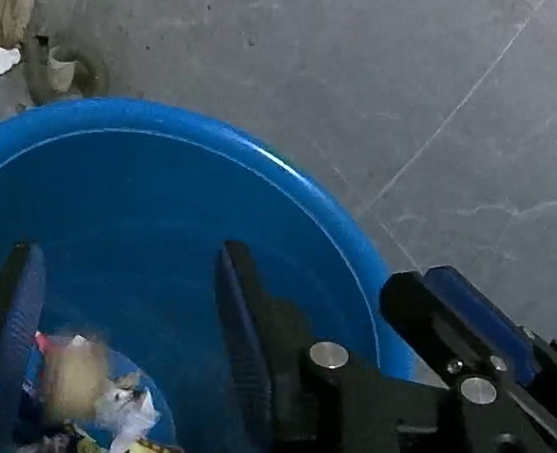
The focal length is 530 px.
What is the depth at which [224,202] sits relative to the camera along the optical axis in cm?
36.3

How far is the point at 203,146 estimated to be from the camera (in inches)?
13.22

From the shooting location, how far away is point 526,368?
16.2 centimetres

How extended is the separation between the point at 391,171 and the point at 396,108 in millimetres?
72

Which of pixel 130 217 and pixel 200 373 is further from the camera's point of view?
pixel 200 373

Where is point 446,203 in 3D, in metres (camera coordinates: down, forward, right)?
(-0.018, 0.564, 0.189)

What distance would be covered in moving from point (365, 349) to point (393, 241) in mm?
330

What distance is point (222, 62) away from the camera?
0.68 meters

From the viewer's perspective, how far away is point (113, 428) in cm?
42.9

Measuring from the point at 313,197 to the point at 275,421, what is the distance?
0.909 feet

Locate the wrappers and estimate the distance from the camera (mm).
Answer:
(113, 441), 422 mm

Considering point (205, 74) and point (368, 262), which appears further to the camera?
point (205, 74)

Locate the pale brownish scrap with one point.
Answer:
(74,377)

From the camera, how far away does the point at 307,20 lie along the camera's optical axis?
1.896ft

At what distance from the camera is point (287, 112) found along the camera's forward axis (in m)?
0.65

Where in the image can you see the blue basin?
(36, 142)

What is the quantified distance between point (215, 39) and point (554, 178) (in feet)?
1.52

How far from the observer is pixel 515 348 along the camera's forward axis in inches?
6.46

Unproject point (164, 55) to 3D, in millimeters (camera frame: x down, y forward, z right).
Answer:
(-253, 734, -166)

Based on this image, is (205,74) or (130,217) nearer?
(130,217)
